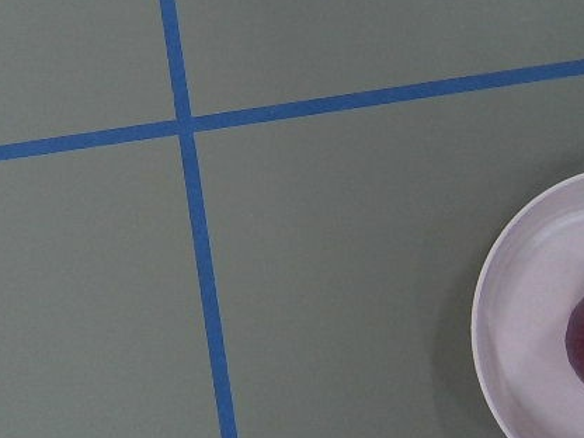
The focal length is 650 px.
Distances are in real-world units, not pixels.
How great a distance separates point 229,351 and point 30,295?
134 mm

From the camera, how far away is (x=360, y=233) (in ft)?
1.398

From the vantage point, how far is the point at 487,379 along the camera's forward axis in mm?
404

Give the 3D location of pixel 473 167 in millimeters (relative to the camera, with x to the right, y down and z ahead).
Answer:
(118, -34, 432)

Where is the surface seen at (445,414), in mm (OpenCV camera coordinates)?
(97, 124, 421)

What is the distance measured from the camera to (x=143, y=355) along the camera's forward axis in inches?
16.31

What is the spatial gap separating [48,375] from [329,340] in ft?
0.594

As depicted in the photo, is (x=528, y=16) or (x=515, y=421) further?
(x=528, y=16)

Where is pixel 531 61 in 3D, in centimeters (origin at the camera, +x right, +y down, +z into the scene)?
(15.8, -10.4, 43.9)

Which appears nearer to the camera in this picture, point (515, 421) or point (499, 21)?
point (515, 421)

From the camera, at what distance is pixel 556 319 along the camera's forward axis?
424 millimetres

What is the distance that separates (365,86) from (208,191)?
0.410 feet

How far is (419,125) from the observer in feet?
1.419

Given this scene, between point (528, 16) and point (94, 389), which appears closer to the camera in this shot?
point (94, 389)

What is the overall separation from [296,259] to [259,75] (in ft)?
0.407

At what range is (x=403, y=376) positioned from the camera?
42.1cm

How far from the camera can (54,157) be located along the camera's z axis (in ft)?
1.377

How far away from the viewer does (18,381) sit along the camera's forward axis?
409 mm

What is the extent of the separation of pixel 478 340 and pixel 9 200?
31.0cm

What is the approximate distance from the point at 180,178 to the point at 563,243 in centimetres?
24.9

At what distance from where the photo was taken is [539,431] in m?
0.413
